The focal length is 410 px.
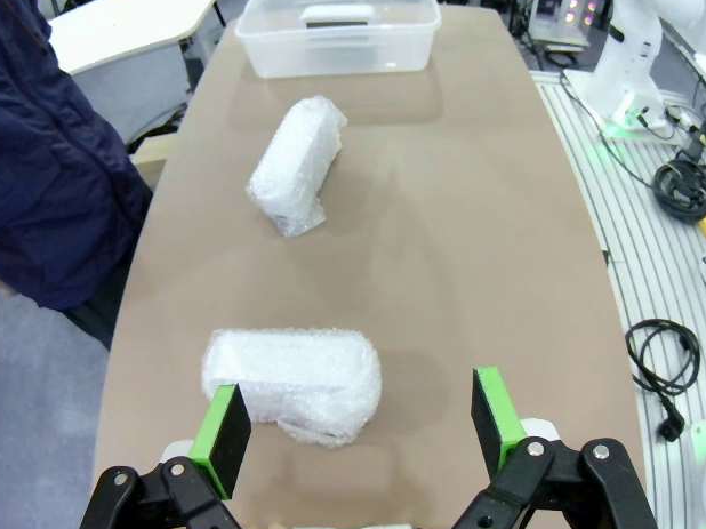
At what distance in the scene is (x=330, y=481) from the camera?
35.4 centimetres

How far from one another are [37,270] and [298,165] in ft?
1.318

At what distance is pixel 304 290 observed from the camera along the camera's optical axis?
0.456 metres

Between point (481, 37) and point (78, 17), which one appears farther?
point (78, 17)

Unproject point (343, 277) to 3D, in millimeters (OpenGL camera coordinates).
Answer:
(-11, -14, -462)

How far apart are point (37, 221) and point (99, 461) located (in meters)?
0.315

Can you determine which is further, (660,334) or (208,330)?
(660,334)

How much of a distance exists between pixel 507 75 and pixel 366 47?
0.255 meters

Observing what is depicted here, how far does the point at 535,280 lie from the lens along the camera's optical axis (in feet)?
1.463

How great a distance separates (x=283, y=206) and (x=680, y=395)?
639 mm

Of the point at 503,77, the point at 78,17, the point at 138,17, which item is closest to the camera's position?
the point at 503,77

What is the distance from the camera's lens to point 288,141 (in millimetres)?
464

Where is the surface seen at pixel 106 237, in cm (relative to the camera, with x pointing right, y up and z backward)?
(-36.8, 4.2, -54.7)

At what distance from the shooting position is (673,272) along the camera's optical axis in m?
0.581

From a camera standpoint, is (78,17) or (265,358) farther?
(78,17)

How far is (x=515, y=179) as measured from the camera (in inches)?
20.53

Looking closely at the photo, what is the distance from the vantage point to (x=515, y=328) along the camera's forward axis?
41.9 cm

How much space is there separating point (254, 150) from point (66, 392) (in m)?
1.426

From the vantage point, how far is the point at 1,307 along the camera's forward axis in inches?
60.76

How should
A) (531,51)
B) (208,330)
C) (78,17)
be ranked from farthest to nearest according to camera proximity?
(531,51) > (78,17) > (208,330)

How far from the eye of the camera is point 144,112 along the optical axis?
2076 mm

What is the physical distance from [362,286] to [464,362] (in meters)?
0.137

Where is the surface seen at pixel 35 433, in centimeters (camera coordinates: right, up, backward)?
(-129.8, -68.4, -124.1)
